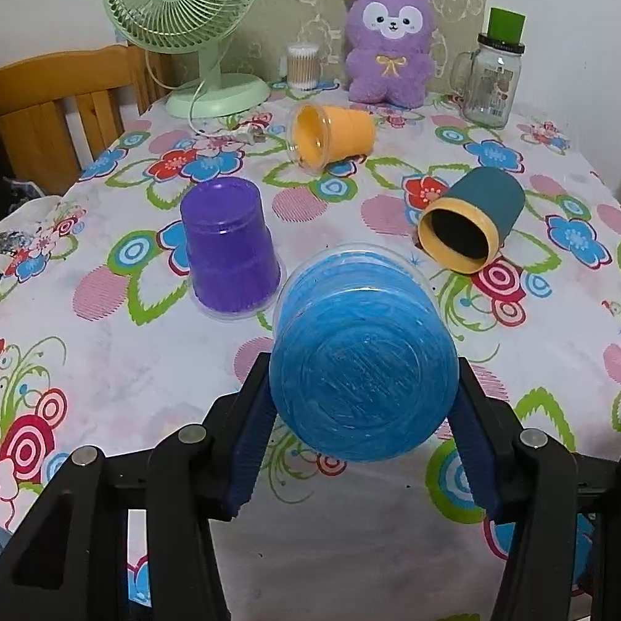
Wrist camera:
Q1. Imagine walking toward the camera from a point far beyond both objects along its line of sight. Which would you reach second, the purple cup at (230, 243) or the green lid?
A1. The purple cup.

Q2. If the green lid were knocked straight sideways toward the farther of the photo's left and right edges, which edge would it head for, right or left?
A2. Left.

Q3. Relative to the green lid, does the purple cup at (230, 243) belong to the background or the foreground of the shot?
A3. The foreground.

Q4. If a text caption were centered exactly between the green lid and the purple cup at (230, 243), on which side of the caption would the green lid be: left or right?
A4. Right.

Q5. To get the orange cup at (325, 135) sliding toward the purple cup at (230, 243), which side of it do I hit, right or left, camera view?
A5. Right.

